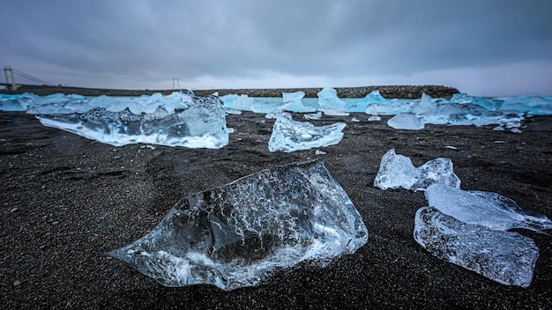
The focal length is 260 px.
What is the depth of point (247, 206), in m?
0.731
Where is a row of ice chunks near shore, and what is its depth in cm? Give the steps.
Location: (151, 125)
Opposite edges: (36, 116), (228, 129)
Size in pixels = √((228 - 36)² + (129 - 116)²) = 192 px
True size ≈ 125.0 cm
Depth = focal length × true size / size in pixels = 260 × 125.0 / 192 = 169.3 cm
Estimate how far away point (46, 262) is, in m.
0.719
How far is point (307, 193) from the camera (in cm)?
77.1
